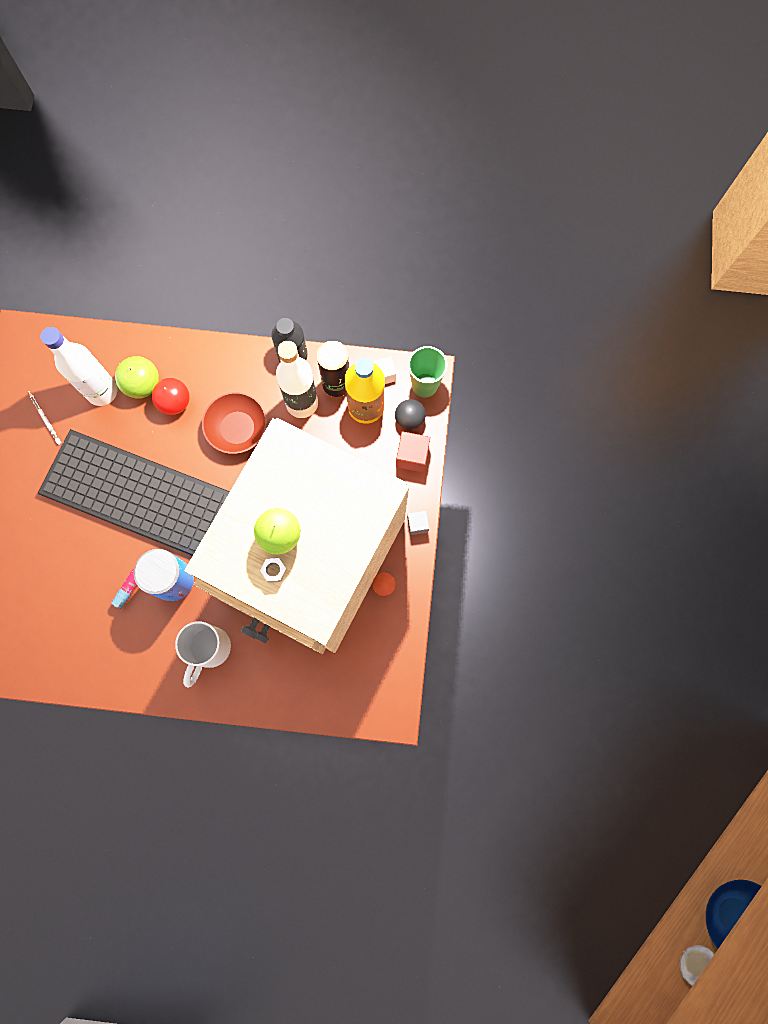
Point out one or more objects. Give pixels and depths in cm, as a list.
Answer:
- nut (268, 565): 113.3 cm
- ball (383, 584): 133.8 cm

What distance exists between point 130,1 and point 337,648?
243.1cm

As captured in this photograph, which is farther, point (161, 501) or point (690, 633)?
point (690, 633)

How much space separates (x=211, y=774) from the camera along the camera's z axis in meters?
2.067

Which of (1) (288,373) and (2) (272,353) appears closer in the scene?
(1) (288,373)

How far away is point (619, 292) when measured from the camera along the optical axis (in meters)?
2.381

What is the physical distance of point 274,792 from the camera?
2.058 metres

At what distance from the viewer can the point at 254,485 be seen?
1.170m

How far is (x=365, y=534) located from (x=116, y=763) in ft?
4.281

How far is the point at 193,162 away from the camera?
8.124 ft

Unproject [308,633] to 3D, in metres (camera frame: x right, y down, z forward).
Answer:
(-0.108, 0.174, 1.121)

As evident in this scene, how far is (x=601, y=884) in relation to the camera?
2.011 metres

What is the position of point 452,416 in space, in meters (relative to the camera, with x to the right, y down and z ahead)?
(0.200, -0.279, 2.291)

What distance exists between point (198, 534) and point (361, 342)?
3.727 ft

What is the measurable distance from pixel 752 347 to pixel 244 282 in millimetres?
1538

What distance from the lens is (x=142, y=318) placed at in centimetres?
235.7

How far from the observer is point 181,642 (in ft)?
4.206

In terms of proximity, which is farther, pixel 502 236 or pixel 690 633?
pixel 502 236
